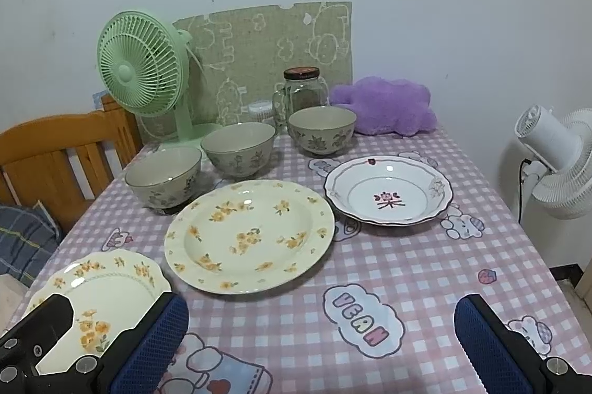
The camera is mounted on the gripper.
Q1. farther from camera: the table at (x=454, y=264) or the red motif?
A1. the red motif

Q2. Let me know the length of the purple plush cushion.
A2. 0.22 m

